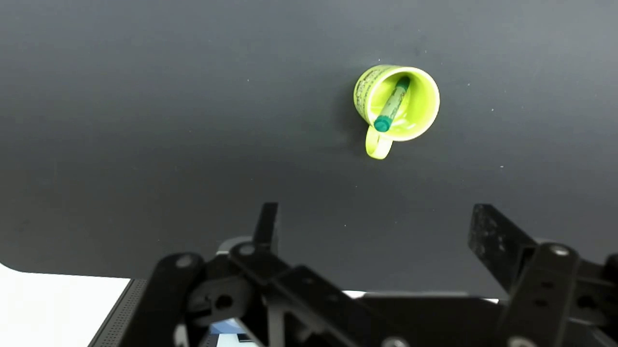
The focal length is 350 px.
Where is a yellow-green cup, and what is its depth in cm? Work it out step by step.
Location: (374, 88)
Opposite edges: (362, 116), (439, 97)
Size in the image = √((439 - 362)² + (116 - 97)²) = 79 px
Physical size ≈ 9.1 cm
Distance = focal length · physical size / size in the image = 350 · 9.1 / 79 = 40.3 cm
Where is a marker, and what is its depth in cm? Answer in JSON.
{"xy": [383, 122], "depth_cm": 40.6}
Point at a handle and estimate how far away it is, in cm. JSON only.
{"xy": [378, 152], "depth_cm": 45.5}
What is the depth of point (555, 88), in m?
0.524
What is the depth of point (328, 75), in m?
0.491
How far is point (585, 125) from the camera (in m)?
0.548
